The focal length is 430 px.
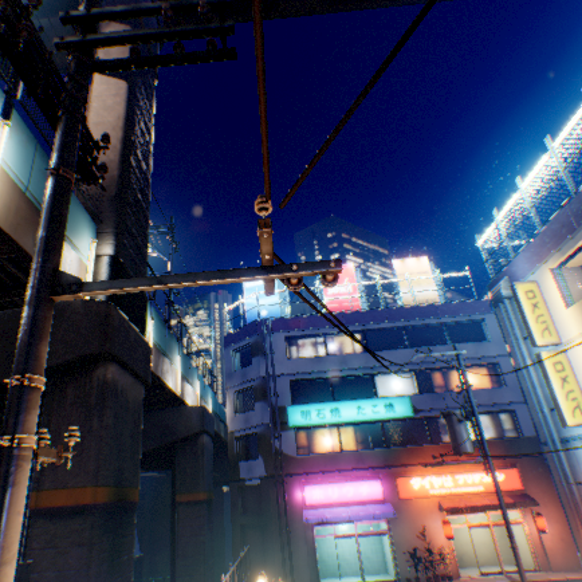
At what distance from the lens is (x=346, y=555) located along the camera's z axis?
27.2 metres

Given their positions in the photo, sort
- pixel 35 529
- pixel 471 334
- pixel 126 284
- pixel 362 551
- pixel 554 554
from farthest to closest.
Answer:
pixel 471 334 → pixel 362 551 → pixel 554 554 → pixel 35 529 → pixel 126 284

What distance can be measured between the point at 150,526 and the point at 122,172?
1862 inches

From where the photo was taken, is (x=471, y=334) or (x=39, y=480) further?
(x=471, y=334)

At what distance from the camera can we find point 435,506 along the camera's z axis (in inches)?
1015

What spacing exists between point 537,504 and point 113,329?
2561 cm

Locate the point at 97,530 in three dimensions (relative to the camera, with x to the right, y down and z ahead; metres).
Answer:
(-4.12, 5.04, 8.84)

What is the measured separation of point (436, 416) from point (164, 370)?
703 inches

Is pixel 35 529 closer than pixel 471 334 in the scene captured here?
Yes

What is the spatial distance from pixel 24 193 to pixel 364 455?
23.9m

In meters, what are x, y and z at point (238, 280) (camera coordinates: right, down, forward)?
(-0.42, -0.08, 3.23)

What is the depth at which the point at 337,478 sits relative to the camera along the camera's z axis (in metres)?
26.5

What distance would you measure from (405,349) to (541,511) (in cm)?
1126

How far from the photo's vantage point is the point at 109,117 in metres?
13.6

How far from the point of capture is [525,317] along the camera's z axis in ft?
55.2

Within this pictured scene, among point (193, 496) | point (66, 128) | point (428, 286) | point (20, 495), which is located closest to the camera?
point (20, 495)

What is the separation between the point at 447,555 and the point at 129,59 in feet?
93.2

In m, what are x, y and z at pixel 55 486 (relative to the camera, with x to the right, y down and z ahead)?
(-5.06, 4.16, 8.85)

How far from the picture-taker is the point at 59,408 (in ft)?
31.3

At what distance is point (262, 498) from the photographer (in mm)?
25827

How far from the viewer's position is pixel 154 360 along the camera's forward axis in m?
16.8

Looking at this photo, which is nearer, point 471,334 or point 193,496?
point 193,496

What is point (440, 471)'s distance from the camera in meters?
26.8
